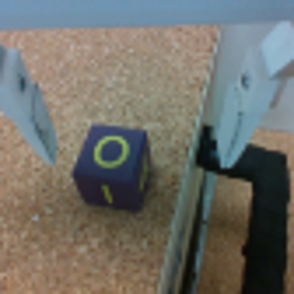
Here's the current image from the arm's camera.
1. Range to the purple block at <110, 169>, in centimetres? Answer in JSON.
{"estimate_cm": 19.5}
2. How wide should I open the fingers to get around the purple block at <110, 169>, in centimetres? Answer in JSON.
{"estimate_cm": 3.6}
